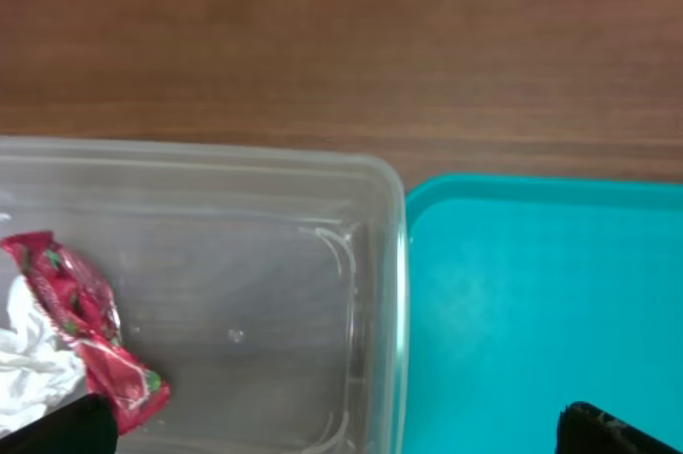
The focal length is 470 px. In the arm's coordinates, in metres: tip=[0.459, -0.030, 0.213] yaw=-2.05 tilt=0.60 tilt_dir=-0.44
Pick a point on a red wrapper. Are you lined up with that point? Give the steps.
Red wrapper: at (72, 290)
Spot straight below the gripper: (344, 355)
Offset right in the picture ≈ -0.164 m
Offset up in the picture ≈ 0.039 m
Picture right, in the arm's axes = (cos(yaw), sin(yaw)) = (cos(-2.05), sin(-2.05)) = (-0.461, -0.887)
Picture up, in the arm's axes = (-sin(yaw), cos(yaw)) = (0.887, -0.461)
Move = offset right * picture right + offset up * picture up = -0.164 * (-0.461, -0.887) + 0.039 * (0.887, -0.461) = (0.110, 0.127) m
New position = tip + move = (0.459, -0.030) + (0.110, 0.127) = (0.569, 0.097) m
Distance to move = sqrt(0.110^2 + 0.127^2) = 0.168 m
Lined up (within 0.02 m)? 0.168 >= 0.02, so no
